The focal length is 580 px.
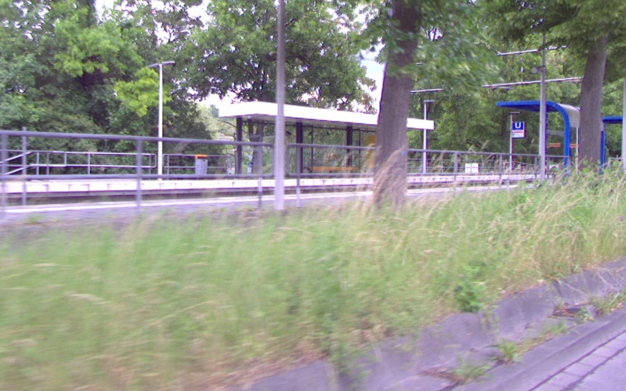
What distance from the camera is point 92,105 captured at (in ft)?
77.0

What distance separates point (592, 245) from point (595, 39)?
8475 millimetres

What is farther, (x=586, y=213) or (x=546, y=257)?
(x=586, y=213)

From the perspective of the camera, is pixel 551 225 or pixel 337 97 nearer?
pixel 551 225

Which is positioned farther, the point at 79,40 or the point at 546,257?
the point at 79,40

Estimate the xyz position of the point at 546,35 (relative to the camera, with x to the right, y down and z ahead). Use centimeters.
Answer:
(570, -385, 1557)

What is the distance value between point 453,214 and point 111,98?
18.9 meters

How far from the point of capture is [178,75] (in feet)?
82.5

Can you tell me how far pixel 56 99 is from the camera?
72.0 feet

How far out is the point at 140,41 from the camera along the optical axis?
28314 millimetres

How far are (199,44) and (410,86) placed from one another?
1855 cm

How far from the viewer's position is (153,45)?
98.0 ft

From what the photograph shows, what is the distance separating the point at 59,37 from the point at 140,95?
4.62 metres

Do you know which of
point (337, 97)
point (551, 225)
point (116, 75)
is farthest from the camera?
point (337, 97)

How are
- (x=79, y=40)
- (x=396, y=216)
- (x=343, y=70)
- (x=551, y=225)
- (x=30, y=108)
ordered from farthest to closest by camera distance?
(x=343, y=70), (x=79, y=40), (x=30, y=108), (x=551, y=225), (x=396, y=216)

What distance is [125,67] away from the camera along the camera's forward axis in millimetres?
23996

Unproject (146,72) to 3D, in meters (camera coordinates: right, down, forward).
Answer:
(-7.05, -5.06, 23.96)

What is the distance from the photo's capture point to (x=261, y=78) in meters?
28.0

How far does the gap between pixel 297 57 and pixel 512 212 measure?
1117 inches

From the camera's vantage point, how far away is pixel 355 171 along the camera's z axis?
31.9ft

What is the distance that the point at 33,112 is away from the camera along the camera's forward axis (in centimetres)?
2155

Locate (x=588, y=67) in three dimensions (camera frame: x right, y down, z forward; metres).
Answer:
(6.16, -2.84, 14.45)

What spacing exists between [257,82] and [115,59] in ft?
23.9
